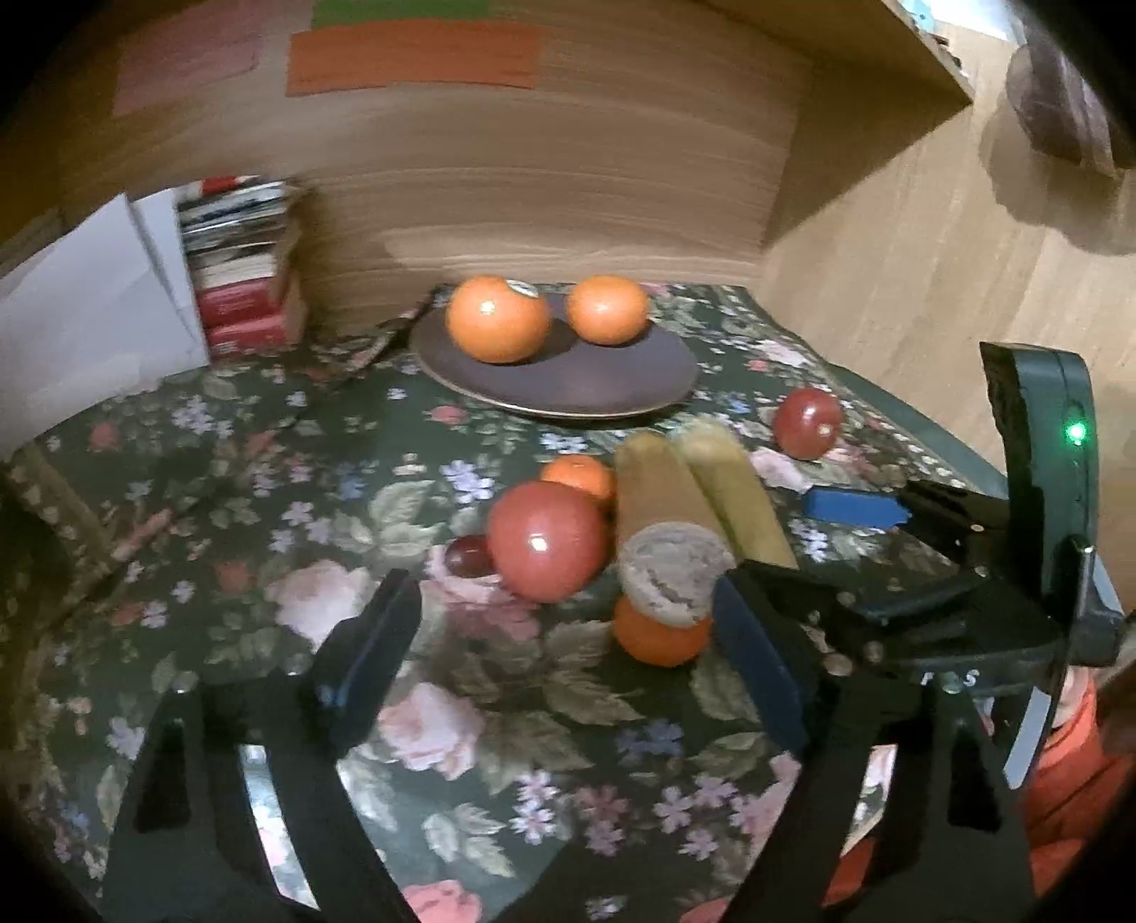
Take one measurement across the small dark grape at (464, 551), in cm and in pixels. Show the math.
Physical size ≈ 1.8 cm
Opposite edges: (461, 536), (471, 577)
Size in pixels = √((471 - 461)² + (577 - 536)²) = 42 px
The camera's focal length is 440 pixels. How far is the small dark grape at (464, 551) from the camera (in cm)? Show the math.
Depth = focal length · physical size / size in pixels = 440 · 1.8 / 42 = 18.9 cm
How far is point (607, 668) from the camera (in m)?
0.15
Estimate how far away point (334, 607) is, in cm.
15.0
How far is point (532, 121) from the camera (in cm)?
29.3
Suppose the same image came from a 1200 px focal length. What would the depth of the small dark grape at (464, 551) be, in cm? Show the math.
Depth = focal length · physical size / size in pixels = 1200 · 1.8 / 42 = 51.4 cm
